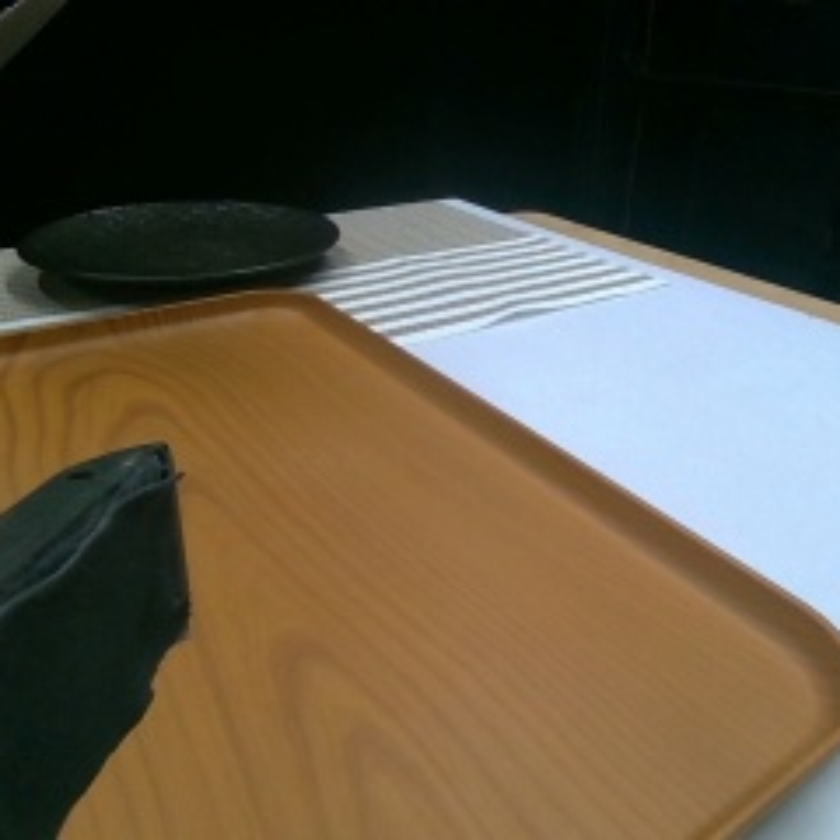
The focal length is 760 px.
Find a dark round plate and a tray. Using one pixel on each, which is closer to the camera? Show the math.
Dark round plate: pixel (173, 243), depth ~ 55.7 cm
Tray: pixel (481, 659), depth ~ 21.1 cm
Depths: 21.1 < 55.7
Closer to the camera: tray
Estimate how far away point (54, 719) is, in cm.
6.4
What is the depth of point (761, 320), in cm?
47.9
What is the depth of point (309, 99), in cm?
88.5
